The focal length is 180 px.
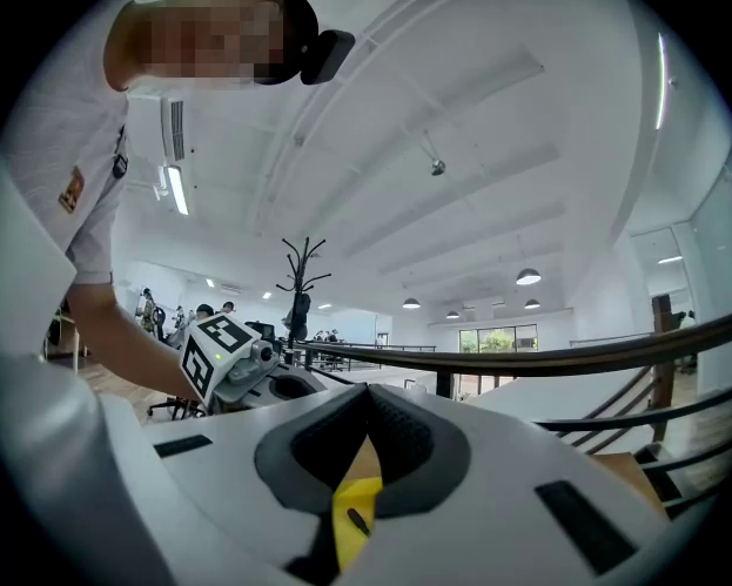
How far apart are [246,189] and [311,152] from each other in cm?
167.1

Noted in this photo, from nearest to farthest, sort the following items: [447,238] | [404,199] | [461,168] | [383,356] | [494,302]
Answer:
1. [383,356]
2. [461,168]
3. [404,199]
4. [447,238]
5. [494,302]

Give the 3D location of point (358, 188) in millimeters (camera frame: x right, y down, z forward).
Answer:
(-135, -2030, 3158)

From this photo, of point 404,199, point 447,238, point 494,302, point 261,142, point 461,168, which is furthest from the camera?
point 494,302

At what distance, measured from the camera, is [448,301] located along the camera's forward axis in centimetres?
704.9

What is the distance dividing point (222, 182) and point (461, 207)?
201.21 inches

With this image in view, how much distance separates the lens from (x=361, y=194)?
3428mm

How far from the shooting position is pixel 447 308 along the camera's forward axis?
272.85 inches

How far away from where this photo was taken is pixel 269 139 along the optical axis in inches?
82.09

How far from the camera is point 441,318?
6.868m

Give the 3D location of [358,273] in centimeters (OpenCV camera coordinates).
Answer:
(-25.9, -73.4, 647.7)

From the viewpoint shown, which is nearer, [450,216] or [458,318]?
[450,216]

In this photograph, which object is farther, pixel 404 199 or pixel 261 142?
pixel 404 199

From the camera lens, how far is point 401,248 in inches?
199.91

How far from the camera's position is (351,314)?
22.915 feet

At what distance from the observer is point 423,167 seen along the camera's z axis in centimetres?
273.2

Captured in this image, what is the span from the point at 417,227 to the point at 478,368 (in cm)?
425.3

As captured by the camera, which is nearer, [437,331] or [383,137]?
[383,137]

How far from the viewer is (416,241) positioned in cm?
473.8

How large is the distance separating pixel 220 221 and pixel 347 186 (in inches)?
140.69

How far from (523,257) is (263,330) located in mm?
6672

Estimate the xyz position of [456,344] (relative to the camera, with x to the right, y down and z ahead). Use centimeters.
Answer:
(371.3, 212.1, 669.5)

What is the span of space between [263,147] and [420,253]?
4619mm
